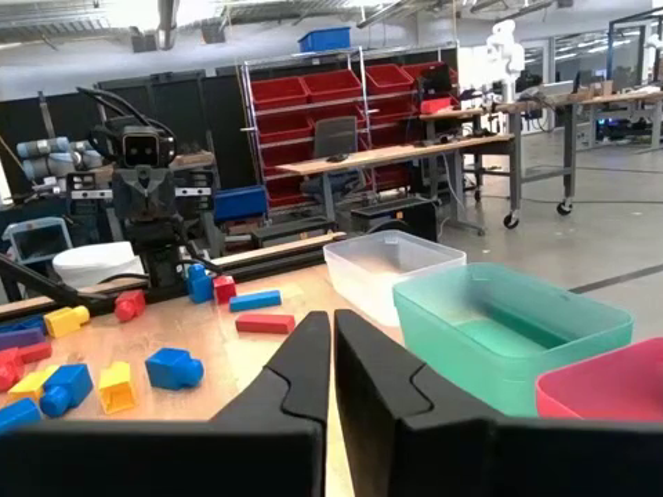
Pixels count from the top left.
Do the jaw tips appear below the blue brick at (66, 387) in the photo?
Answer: no
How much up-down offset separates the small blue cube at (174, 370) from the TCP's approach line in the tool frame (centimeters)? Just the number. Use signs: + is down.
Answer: 22.2
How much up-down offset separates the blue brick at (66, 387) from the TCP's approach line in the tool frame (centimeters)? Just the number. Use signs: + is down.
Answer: 23.6
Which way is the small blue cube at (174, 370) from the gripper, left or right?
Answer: left
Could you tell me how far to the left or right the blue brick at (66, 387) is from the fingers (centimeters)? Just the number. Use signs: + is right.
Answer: -23.6
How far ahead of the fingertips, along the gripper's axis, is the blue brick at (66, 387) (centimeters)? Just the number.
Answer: 28.3
